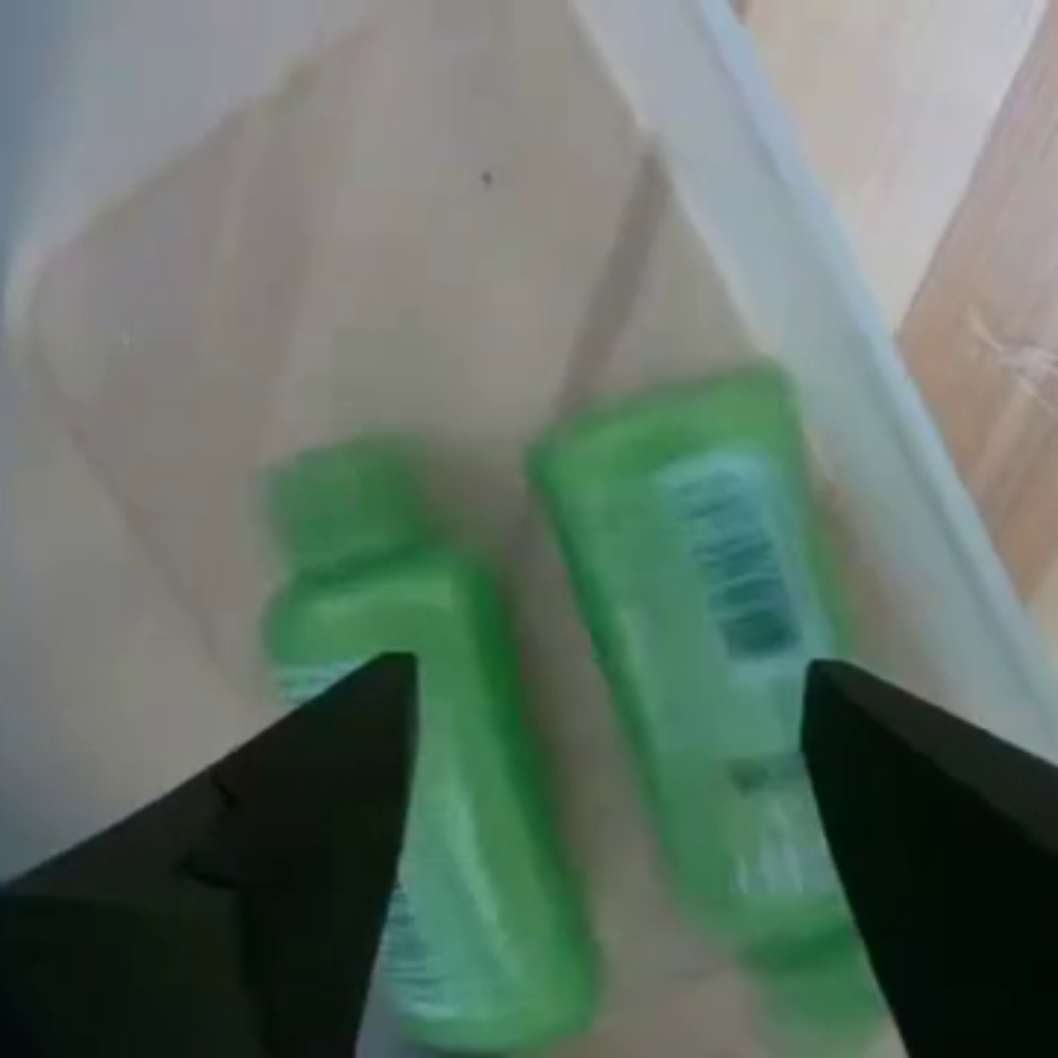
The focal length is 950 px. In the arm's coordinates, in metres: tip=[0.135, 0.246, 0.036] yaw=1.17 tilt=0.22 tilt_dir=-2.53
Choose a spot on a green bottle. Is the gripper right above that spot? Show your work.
Green bottle: at (674, 471)
Spot straight below the gripper: (632, 614)
Gap right in the image ≈ 0.005 m
Gap up in the image ≈ 0.021 m
Image right, in the arm's axes = (cos(yaw), sin(yaw)) = (cos(1.17), sin(1.17)) = (0.390, 0.921)
Image up, in the arm's axes = (-sin(yaw), cos(yaw)) = (-0.921, 0.390)
Move = gap right · image right + gap up · image up = 0.005 · (0.390, 0.921) + 0.021 · (-0.921, 0.390) = (-0.017, 0.013) m
Target = tip + move = (0.135, 0.246) + (-0.017, 0.013) = (0.118, 0.259) m
Distance to move = √((-0.017)² + 0.013²) = 0.021 m
Lined up (within 0.02 m)? 0.021 ≥ 0.02, so no
